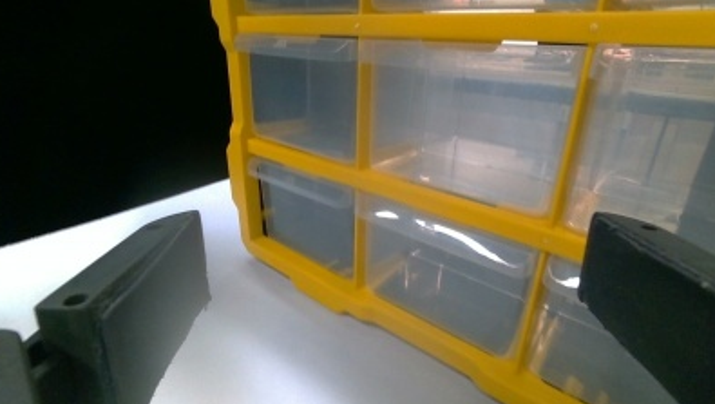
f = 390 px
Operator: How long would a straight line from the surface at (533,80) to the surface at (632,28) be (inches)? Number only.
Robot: 1.6
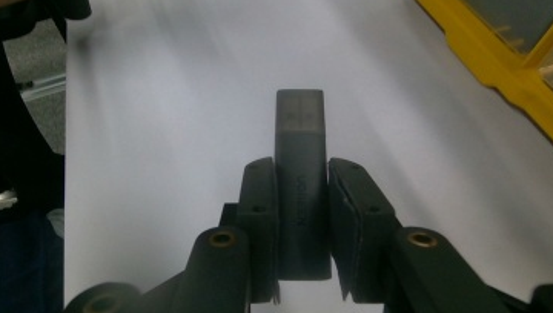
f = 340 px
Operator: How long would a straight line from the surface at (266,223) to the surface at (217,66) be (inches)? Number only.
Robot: 9.1
